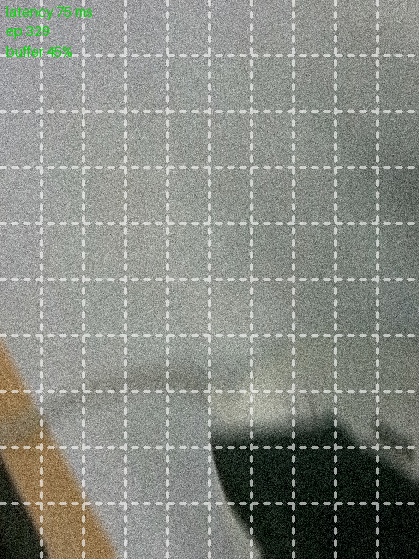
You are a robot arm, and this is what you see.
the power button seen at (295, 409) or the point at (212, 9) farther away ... point at (212, 9)
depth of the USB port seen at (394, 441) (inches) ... 6
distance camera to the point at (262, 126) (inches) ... 8
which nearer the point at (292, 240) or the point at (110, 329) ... point at (292, 240)
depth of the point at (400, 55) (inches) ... 6
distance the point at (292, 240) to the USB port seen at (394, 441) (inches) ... 3
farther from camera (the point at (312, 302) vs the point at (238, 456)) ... point at (312, 302)
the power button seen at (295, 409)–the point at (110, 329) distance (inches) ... 5
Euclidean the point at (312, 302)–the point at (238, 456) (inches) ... 5
